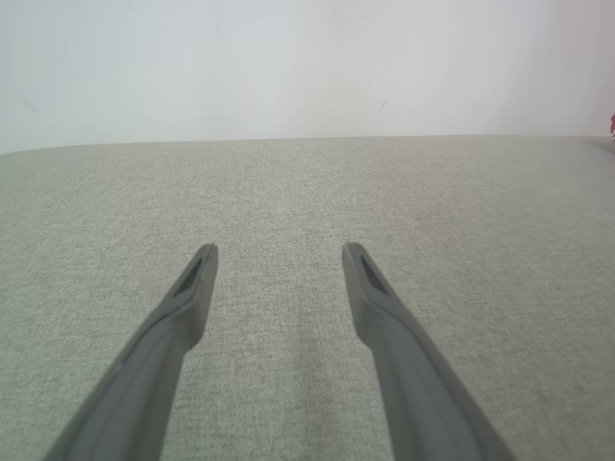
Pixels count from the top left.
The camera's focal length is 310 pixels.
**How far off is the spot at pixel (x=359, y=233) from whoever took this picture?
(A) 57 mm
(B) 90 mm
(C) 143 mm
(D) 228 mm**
(D)

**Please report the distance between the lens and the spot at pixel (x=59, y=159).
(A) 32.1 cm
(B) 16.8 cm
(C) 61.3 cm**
(A)

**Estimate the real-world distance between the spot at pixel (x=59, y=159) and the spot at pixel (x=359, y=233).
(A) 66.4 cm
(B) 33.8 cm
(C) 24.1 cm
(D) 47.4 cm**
(B)

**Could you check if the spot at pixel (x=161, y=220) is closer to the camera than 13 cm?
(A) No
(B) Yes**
(A)

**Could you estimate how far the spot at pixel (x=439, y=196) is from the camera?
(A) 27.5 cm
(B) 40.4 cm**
(A)

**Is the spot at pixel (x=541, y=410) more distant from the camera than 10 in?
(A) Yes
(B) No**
(B)

